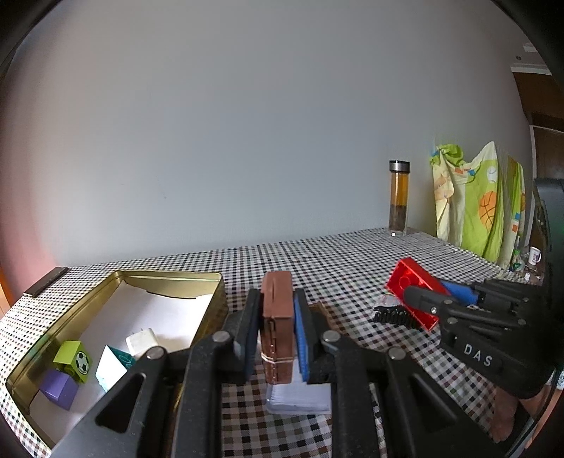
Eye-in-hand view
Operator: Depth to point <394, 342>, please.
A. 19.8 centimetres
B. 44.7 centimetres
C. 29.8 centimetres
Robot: A
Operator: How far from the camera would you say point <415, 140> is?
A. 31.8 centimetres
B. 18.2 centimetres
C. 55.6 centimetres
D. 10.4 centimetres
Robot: C
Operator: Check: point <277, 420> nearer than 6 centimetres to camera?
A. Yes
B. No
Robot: B
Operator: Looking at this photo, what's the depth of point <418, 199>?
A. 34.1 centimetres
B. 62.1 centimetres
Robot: B
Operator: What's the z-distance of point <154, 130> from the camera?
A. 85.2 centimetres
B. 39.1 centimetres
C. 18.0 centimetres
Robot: B
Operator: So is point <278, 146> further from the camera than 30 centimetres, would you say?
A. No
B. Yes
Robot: B
